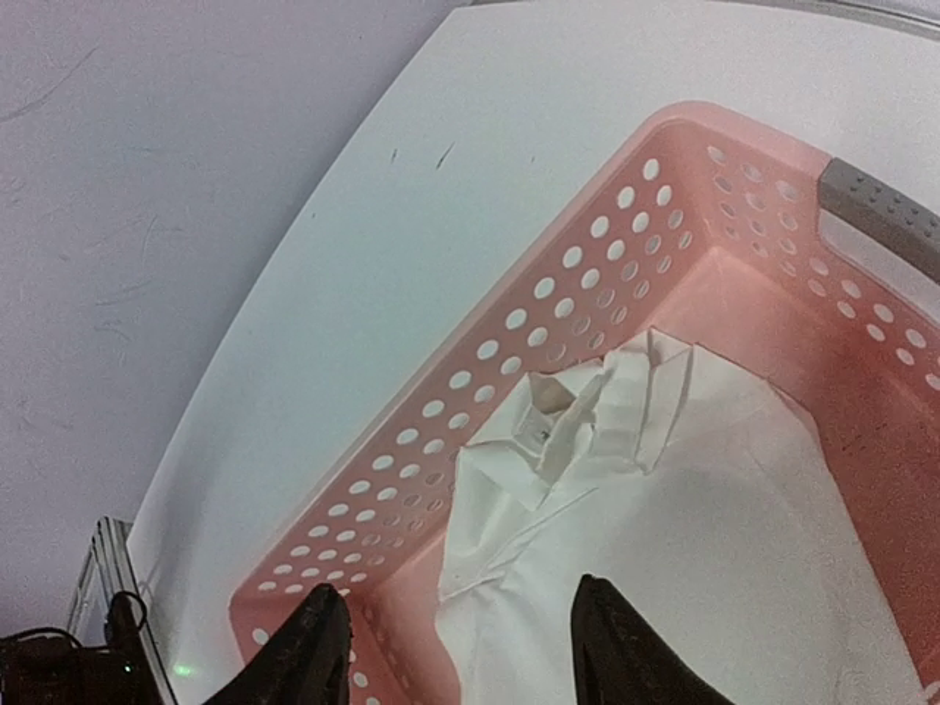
To get the white cloth at <651, 469> out of the picture by the longest sideways route, do I slide it right or left? Format: JSON
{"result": "left"}
Scanning this image right to left, as in Arabic, would you reach the white cloth at <651, 469> before or after the centre? Format: JSON
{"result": "before"}
